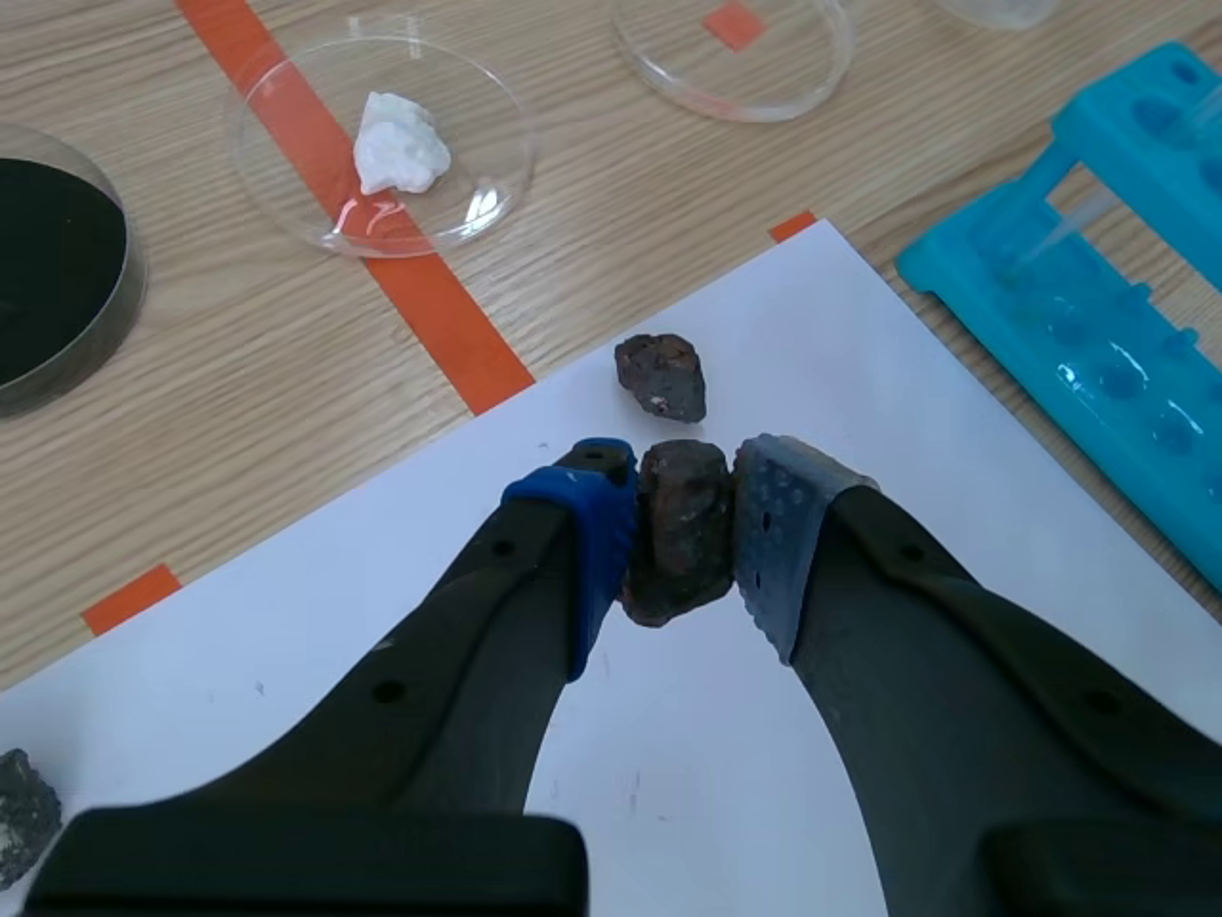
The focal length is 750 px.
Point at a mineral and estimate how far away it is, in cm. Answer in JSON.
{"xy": [682, 558], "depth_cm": 14.6}
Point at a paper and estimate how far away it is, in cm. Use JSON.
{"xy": [251, 669], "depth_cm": 16.9}
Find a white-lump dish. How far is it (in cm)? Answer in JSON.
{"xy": [461, 191], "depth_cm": 23.2}
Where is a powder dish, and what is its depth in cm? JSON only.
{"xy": [39, 268], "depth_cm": 19.5}
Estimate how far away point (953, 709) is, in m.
0.087
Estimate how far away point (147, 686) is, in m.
0.164
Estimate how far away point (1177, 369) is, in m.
0.234
